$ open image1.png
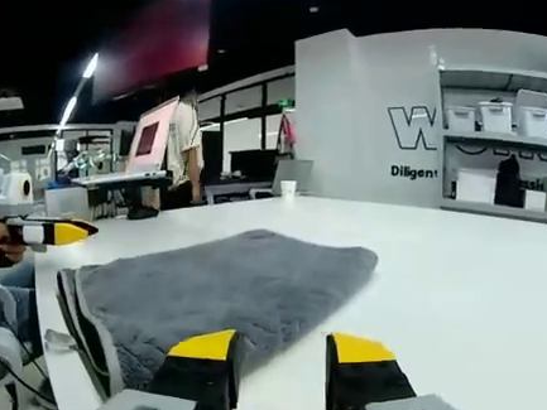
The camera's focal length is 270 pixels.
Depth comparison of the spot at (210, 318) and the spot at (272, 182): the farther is the spot at (272, 182).
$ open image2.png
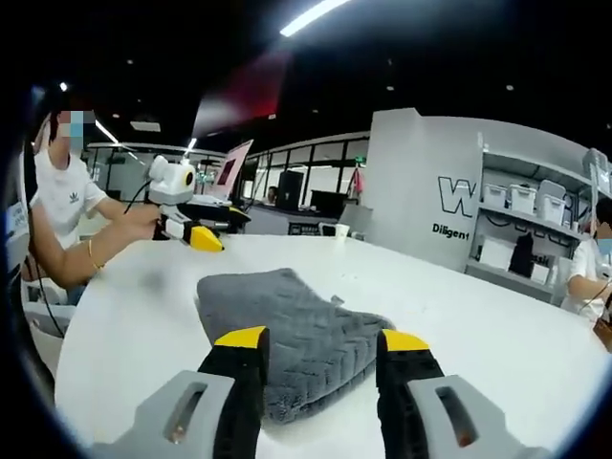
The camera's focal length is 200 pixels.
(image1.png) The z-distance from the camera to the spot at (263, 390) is fourteen centimetres.
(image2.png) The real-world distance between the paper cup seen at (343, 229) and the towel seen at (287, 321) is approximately eighty-four centimetres.
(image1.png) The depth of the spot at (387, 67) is two hundred forty-nine centimetres.
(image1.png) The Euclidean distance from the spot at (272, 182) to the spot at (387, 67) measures one hundred eighty-five centimetres.
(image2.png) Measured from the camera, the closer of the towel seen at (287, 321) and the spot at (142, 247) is the towel seen at (287, 321).
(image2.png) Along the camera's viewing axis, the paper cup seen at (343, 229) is one hundred three centimetres out.
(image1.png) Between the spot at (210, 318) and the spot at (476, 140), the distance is two hundred seventy-seven centimetres.
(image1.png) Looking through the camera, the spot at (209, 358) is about eight centimetres away.
